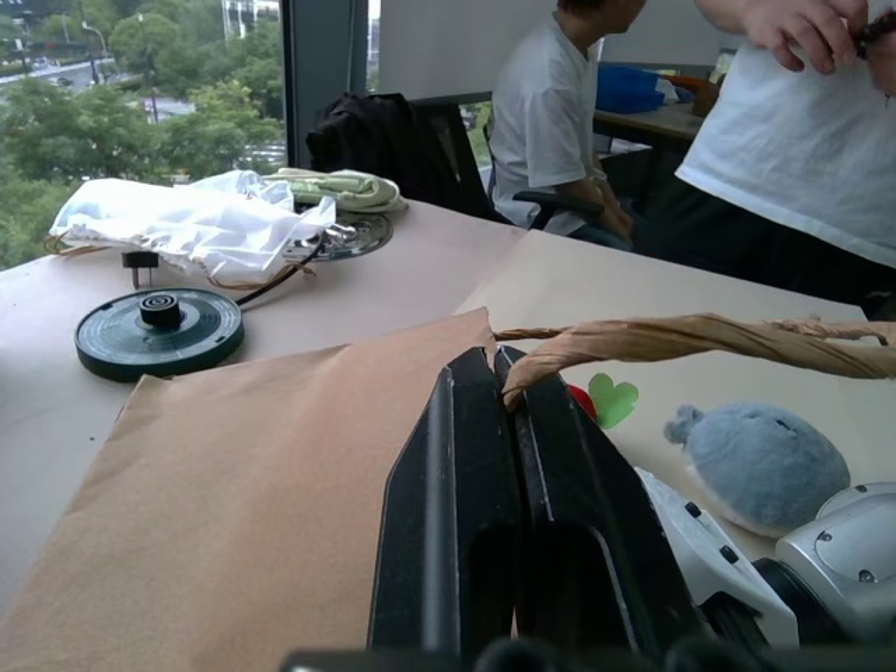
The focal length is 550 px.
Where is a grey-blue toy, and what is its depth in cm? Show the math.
Position in the image: (770, 469)
Opposite edges: (712, 496), (797, 417)
Apparent size = sqrt((797 - 712)**2 + (496 - 417)**2) = 116 px
True size ~ 6.8 cm
Distance from the camera = focal length * true size / apparent size = 550 * 6.8 / 116 = 32.2 cm
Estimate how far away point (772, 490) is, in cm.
29.4
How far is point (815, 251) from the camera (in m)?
0.766
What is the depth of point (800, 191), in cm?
74.3
